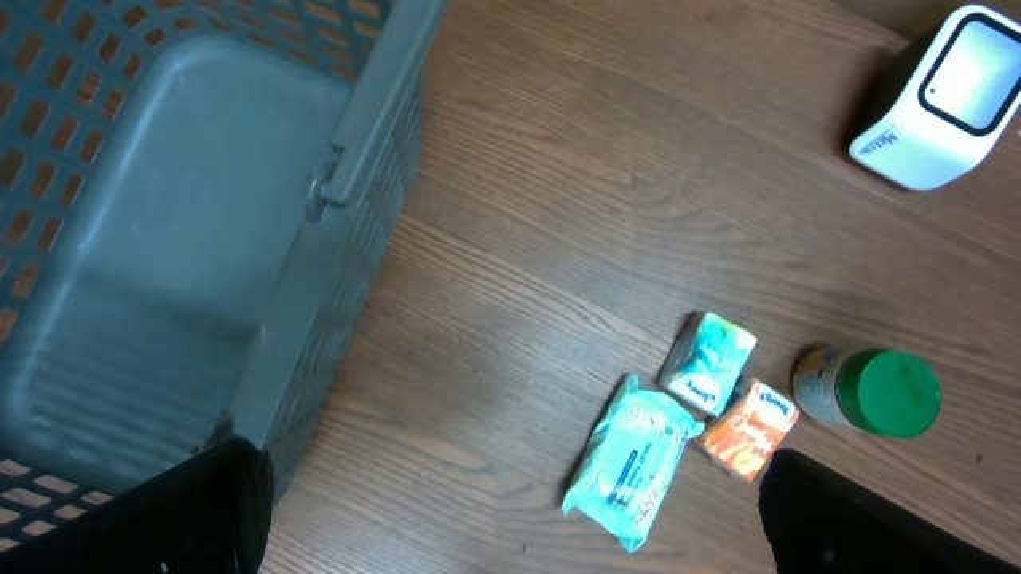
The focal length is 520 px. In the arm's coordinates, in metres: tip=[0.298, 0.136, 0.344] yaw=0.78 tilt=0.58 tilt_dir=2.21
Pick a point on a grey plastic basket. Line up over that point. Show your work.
Grey plastic basket: pixel (211, 128)
Where the gripper would land: (474, 377)
Offset right in the image ~ -0.221 m
Offset up in the image ~ 0.203 m
Image right, in the arm's axes = (cos(yaw), sin(yaw)) = (cos(0.78), sin(0.78)) = (0.711, 0.703)
Image up, in the arm's axes = (-sin(yaw), cos(yaw)) = (-0.703, 0.711)
Move = offset right * image right + offset up * image up = -0.221 * (0.711, 0.703) + 0.203 * (-0.703, 0.711) = (-0.300, -0.011) m
New position = tip + move = (0.298, 0.136) + (-0.300, -0.011) = (-0.002, 0.125) m
Distance to move = sqrt((-0.300)**2 + (-0.011)**2) = 0.300 m
Lined up already (within 0.02 m)? 0.300 >= 0.02, so no
